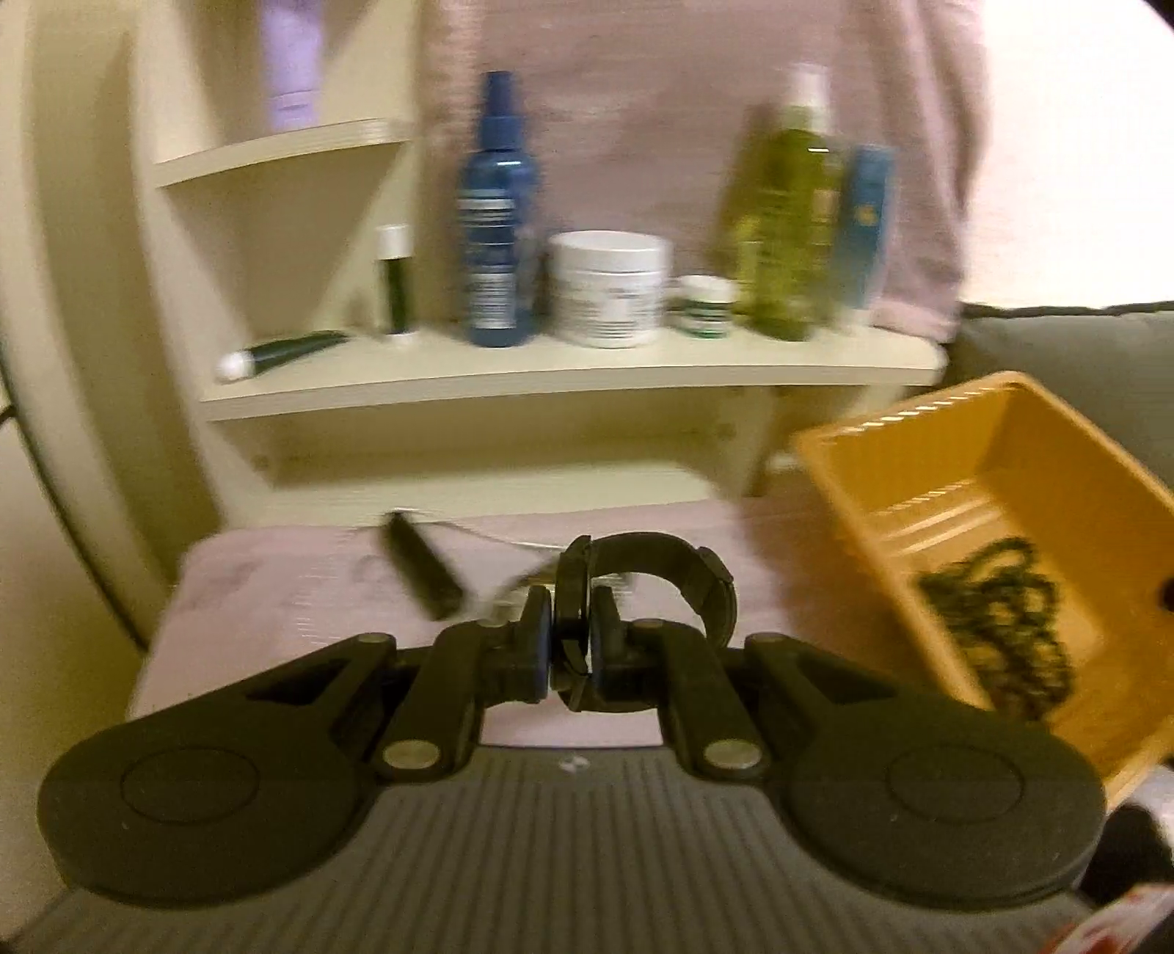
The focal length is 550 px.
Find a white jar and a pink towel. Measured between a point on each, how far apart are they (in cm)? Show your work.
White jar: at (610, 290), depth ≈ 27.1 cm
Pink towel: at (294, 588), depth ≈ 25.6 cm
Offset across the image ≈ 22.4 cm
Depth offset = 27.1 − 25.6 = 1.5 cm
Straight-line distance = √(offset across the image² + depth offset²) = √(22.4² + 1.5²) = 22.5 cm
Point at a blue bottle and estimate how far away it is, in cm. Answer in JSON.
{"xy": [496, 221], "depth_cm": 25.0}
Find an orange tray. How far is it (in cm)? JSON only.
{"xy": [918, 441], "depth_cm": 29.9}
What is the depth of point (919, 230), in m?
0.33
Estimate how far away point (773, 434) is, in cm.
31.9
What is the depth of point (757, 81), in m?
0.26
